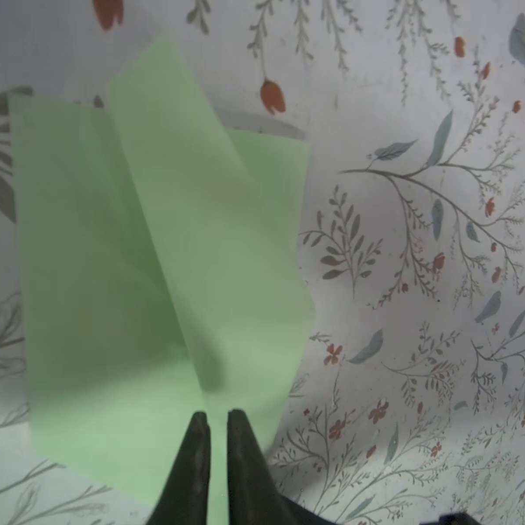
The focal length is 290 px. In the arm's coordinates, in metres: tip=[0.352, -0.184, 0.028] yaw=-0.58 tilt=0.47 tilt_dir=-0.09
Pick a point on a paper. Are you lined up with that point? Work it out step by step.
Paper: at (128, 292)
Where the gripper would land: (191, 378)
Gap right in the image ≈ -0.021 m
Gap up in the image ≈ 0.038 m
Image right, in the arm's axes = (cos(yaw), sin(yaw)) = (cos(-0.58), sin(-0.58)) = (0.836, -0.548)
Image up, in the arm's axes = (-sin(yaw), cos(yaw)) = (0.548, 0.836)
Move = gap right * image right + gap up * image up = -0.021 * (0.836, -0.548) + 0.038 * (0.548, 0.836) = (0.003, 0.043) m
Goal = tip + move = (0.352, -0.184) + (0.003, 0.043) = (0.355, -0.141) m
Length of the move = sqrt(0.003^2 + 0.043^2) = 0.043 m
Lined up (within 0.02 m)? 0.043 >= 0.02, so no
